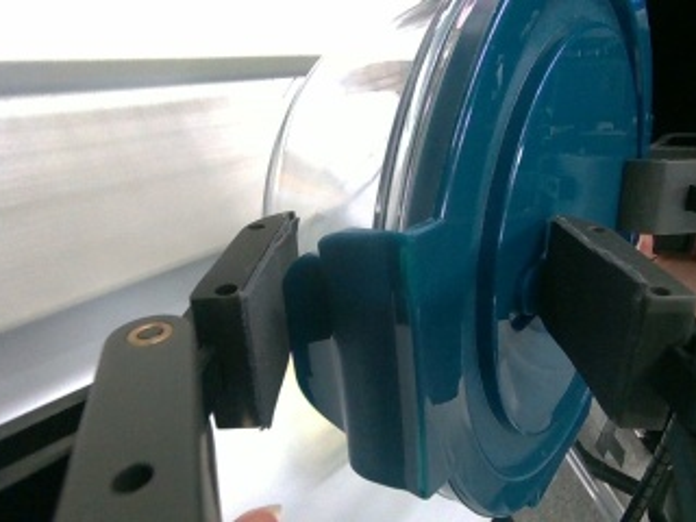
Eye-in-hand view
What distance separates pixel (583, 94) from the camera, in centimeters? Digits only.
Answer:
12.1
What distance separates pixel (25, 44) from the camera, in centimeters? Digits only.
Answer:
35.0
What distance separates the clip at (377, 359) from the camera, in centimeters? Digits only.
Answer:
8.6
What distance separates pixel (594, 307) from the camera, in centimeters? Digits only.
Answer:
8.5
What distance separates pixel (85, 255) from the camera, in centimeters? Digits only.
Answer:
30.6
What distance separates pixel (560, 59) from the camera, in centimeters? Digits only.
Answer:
10.3
